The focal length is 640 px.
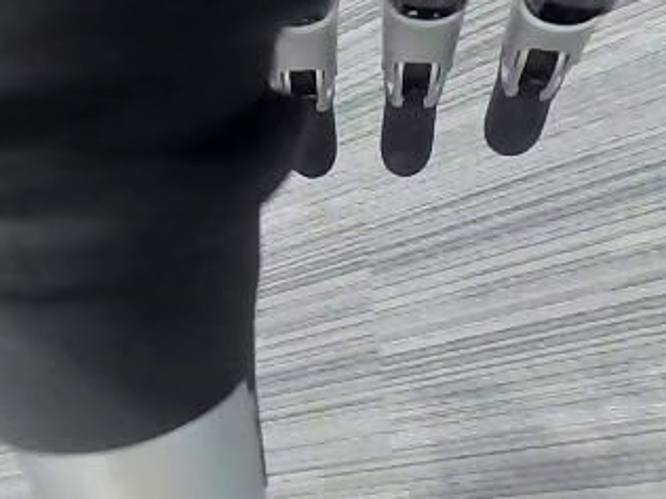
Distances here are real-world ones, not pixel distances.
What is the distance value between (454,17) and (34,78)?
0.099 metres

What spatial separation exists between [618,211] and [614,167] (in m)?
0.045

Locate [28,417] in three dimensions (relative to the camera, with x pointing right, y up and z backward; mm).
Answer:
(-33, -18, -65)

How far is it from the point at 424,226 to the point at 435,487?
266 millimetres

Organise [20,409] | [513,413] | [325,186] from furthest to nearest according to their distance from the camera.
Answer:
[325,186]
[513,413]
[20,409]

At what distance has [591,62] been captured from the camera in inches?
26.09

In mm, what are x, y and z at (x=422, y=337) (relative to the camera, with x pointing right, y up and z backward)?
(89, -88, -633)

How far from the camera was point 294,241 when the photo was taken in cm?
75.4

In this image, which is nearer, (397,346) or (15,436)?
(15,436)

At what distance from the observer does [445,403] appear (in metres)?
0.597

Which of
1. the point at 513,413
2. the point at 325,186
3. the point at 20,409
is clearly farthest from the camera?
the point at 325,186

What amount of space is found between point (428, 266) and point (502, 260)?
0.242 ft

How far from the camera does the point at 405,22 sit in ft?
0.427

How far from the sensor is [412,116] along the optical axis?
16.8cm

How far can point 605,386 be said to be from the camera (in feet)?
1.782

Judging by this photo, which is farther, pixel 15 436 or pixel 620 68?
pixel 620 68

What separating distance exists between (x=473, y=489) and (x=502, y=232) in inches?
9.75

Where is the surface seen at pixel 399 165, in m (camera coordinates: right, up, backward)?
(0.020, 0.025, -0.198)

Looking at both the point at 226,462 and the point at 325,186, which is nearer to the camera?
the point at 226,462

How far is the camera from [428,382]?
61.3 cm

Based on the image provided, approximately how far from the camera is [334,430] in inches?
25.21

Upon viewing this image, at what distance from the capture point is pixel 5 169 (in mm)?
51
